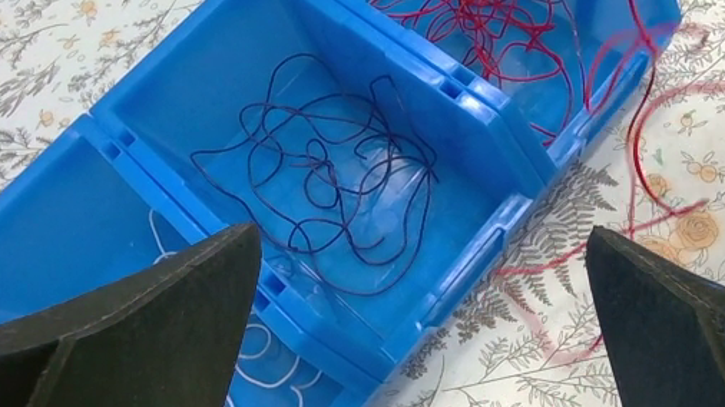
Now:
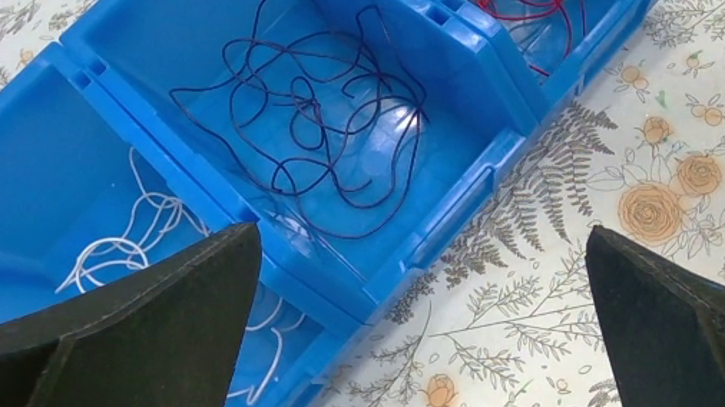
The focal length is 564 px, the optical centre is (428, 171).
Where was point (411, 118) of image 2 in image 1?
[422, 177]
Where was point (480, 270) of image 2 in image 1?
[491, 324]
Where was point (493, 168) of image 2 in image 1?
[503, 229]
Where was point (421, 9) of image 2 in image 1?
[434, 82]
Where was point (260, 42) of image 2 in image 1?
[275, 106]
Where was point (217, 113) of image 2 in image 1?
[233, 174]
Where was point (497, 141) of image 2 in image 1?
[506, 203]
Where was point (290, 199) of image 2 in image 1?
[305, 257]
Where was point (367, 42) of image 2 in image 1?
[379, 106]
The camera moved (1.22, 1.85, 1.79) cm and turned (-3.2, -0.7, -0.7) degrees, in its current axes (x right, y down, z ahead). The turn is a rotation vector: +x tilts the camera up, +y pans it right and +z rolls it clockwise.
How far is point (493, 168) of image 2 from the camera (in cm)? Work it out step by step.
Same point in image 1: (503, 229)
Lens distortion: small
Corrected for the turn = (503, 229) rotated by (3.2, 0.7, 0.7) degrees = (509, 198)
Disparity in y = 198 - 168 = 30 px
Pixels from centre = 198 - 171 = 27 px
Depth = (focal length · move down - pixels from centre · move ahead) / disparity = (564 · 1.85 - 27 · 1.79) / 30 = (1043.4 - 48.33) / 30 = 995.07 / 30 = 33.2 cm
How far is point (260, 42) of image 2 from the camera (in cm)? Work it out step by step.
Same point in image 1: (275, 106)
Lens distortion: small
Corrected for the turn = (275, 106) rotated by (3.2, 0.7, 0.7) degrees = (282, 72)
Disparity in y = 72 - 42 = 30 px
Pixels from centre = 72 - 171 = -99 px
Depth = (focal length · move down - pixels from centre · move ahead) / disparity = (564 · 1.85 - (-99) · 1.79) / 30 = (1043.4 - (-177.21)) / 30 = 1220.61 / 30 = 40.7 cm
